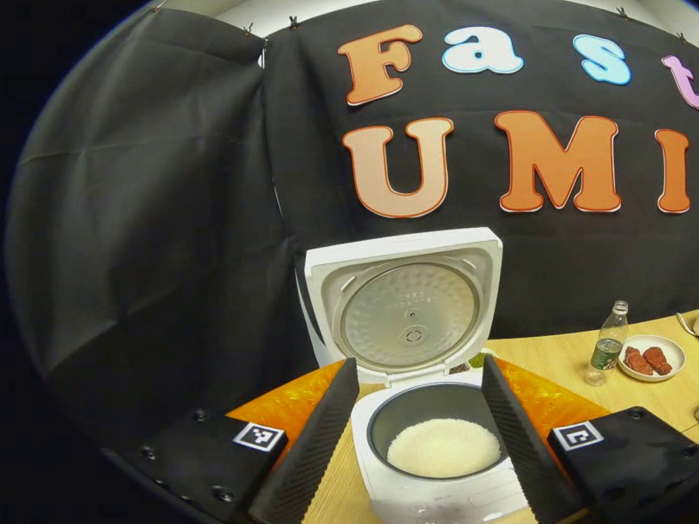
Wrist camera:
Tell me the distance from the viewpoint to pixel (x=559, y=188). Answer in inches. Approximately 20.4 in.
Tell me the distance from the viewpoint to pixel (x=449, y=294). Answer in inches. Approximately 13.1 in.
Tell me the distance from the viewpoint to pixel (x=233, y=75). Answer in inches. Approximately 28.4 in.
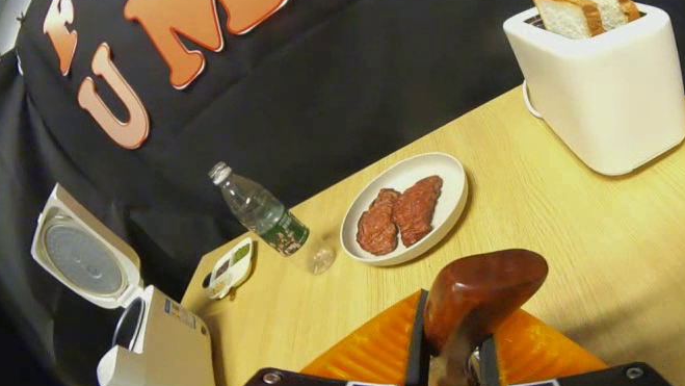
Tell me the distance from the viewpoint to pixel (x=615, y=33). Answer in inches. Approximately 6.3 in.
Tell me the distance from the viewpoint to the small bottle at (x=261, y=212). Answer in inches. Approximately 17.5 in.
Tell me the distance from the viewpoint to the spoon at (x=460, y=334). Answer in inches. Approximately 3.9 in.
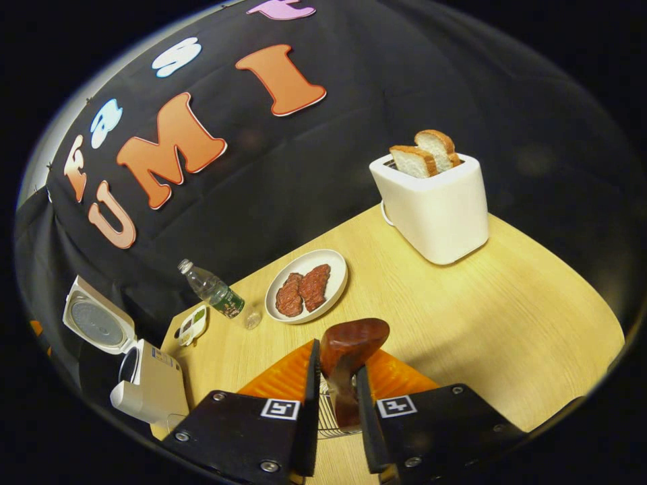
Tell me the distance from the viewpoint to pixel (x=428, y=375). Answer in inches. Approximately 7.3 in.
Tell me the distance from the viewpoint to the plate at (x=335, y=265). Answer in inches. Approximately 17.7 in.
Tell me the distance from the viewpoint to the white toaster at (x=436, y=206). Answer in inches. Approximately 9.6 in.
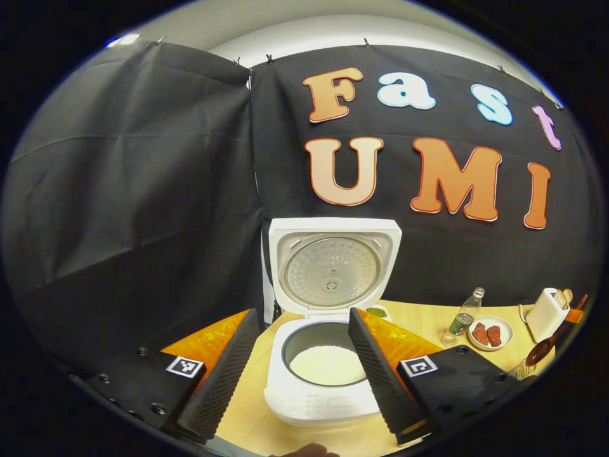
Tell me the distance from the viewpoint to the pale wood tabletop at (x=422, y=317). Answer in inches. Approximately 21.8 in.
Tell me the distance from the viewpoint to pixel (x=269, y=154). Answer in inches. Approximately 37.0 in.
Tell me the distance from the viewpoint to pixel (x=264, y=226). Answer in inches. Approximately 41.1 in.
